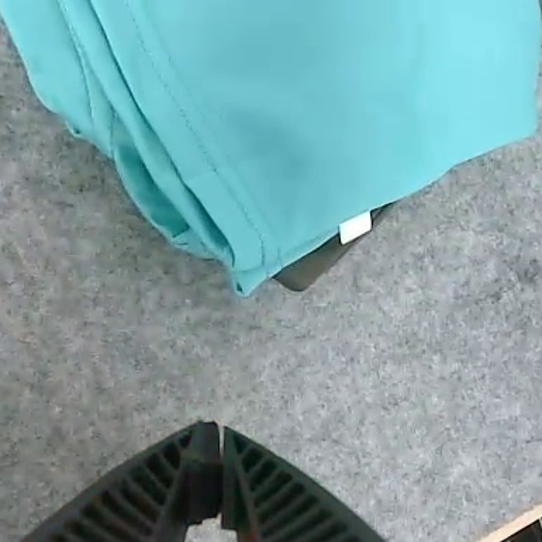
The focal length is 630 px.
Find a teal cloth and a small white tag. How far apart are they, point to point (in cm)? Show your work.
Teal cloth: pixel (255, 123), depth ≈ 22.1 cm
Small white tag: pixel (355, 225), depth ≈ 23.7 cm
Offset across the image ≈ 5.0 cm
Depth offset = 23.7 − 22.1 = 1.6 cm
Distance = √(offset across the image² + depth offset²) = √(5.0² + 1.6²) = 5.2 cm
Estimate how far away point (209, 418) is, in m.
0.263
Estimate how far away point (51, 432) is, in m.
0.250
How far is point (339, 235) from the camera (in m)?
0.237
